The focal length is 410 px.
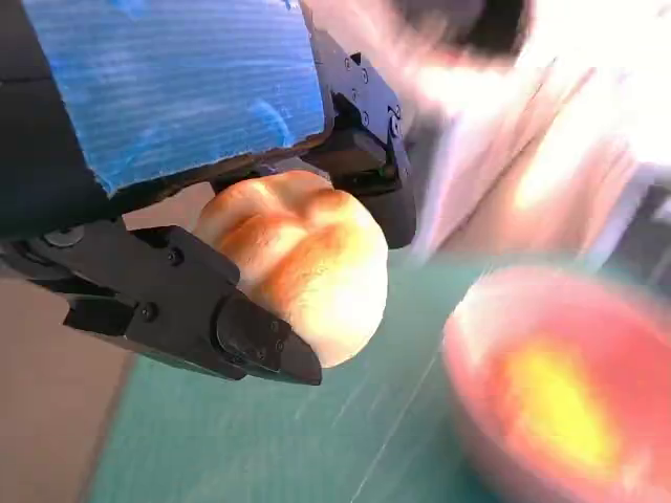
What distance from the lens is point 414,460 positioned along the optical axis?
1.000ft

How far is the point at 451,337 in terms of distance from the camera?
0.30 metres

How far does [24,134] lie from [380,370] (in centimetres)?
35.5

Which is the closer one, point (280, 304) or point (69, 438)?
point (280, 304)

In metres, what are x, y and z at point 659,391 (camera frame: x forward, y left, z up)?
(0.300, -0.240, -0.101)

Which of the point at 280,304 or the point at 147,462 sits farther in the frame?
the point at 147,462

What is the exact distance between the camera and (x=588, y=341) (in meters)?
0.34

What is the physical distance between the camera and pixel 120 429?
300mm

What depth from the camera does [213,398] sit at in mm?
330

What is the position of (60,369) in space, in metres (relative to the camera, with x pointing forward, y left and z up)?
(0.338, 0.228, -0.096)

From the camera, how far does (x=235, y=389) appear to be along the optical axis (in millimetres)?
340

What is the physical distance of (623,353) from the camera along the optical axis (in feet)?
1.07

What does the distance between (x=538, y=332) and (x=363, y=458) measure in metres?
0.18

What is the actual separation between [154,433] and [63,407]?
0.08 meters

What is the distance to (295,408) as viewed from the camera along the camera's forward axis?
331mm

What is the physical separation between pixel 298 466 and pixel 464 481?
12.1 cm

